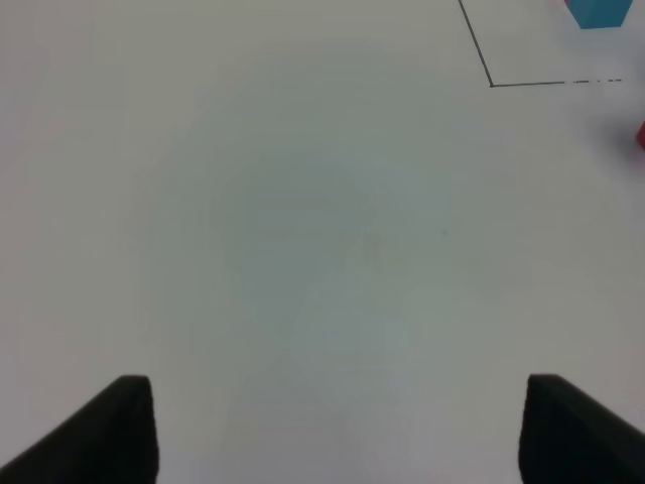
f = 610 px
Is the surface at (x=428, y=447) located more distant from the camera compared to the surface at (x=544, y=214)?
no
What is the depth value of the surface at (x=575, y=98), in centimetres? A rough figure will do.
52 centimetres
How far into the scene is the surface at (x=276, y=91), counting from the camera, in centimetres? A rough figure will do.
51 centimetres
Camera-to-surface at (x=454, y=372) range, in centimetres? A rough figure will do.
37 centimetres
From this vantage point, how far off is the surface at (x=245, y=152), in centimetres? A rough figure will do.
47 centimetres
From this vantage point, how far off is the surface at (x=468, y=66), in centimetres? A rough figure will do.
54 centimetres
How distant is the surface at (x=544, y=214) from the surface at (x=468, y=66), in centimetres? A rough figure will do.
17 centimetres
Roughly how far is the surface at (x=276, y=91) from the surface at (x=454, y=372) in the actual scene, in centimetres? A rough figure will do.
28 centimetres
